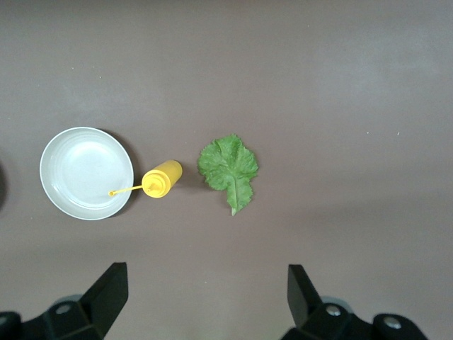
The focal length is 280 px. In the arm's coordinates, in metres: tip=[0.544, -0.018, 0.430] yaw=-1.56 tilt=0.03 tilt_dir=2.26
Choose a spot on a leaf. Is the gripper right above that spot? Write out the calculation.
Leaf: at (228, 166)
Going straight down, the gripper lands at: (225, 173)
Offset right in the image ≈ 0.008 m
Offset up in the image ≈ 0.015 m
Image right, in the arm's axes = (cos(yaw), sin(yaw)) = (cos(-1.56), sin(-1.56)) = (0.011, -1.000)
Image up, in the arm's axes = (-sin(yaw), cos(yaw)) = (1.000, 0.011)
Move = offset right · image right + offset up · image up = 0.008 · (0.011, -1.000) + 0.015 · (1.000, 0.011) = (0.015, -0.008) m
Target = tip + move = (0.544, -0.018) + (0.015, -0.008) = (0.559, -0.026) m
Length of the move = √(0.015² + (-0.008)²) = 0.017 m
Lined up (within 0.02 m)? 0.017 < 0.02, so yes
